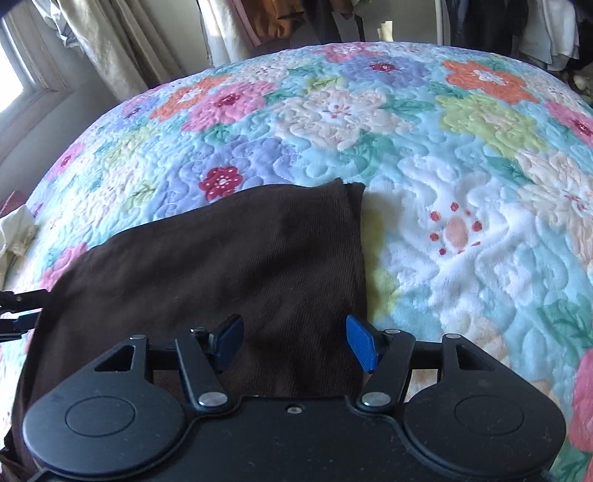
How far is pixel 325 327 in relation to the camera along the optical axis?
6.18 inches

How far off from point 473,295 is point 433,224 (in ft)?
0.20

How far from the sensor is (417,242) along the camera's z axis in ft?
0.59

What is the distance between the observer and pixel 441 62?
35.0 cm

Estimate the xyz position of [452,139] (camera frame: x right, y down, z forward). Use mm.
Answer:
(162, -121, 230)

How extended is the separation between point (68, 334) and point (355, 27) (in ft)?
3.41

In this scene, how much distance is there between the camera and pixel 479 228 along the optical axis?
17.2cm

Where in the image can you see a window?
(9, 68)

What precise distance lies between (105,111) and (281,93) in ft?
3.89

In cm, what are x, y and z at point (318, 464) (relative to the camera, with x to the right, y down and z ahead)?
(0.4, 3.7, 3.9)

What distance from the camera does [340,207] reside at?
0.19 m

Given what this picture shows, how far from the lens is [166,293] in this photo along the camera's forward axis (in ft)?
0.64

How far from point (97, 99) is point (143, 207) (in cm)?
123.4

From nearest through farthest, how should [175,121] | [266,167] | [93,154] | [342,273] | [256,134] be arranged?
1. [342,273]
2. [266,167]
3. [256,134]
4. [175,121]
5. [93,154]

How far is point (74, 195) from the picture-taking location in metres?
0.39

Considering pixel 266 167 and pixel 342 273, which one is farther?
pixel 266 167

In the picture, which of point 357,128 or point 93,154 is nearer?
point 357,128

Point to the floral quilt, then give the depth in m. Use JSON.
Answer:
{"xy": [444, 230], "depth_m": 0.179}

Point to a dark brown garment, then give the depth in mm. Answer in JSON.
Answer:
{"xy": [230, 266], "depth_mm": 193}

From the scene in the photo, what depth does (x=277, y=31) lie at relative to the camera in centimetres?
67.2
